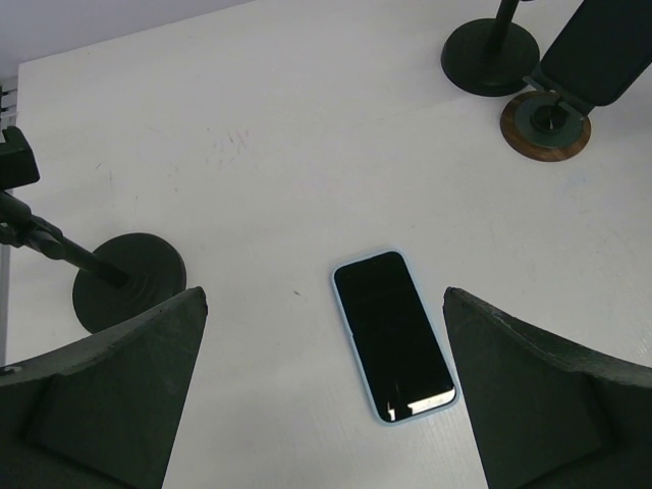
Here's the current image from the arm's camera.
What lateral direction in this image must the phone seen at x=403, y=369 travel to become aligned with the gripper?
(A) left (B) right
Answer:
(A) left
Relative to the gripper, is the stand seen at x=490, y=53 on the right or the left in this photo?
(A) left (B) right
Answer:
(B) right
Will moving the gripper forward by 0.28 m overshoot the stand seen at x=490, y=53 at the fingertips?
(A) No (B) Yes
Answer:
(A) No
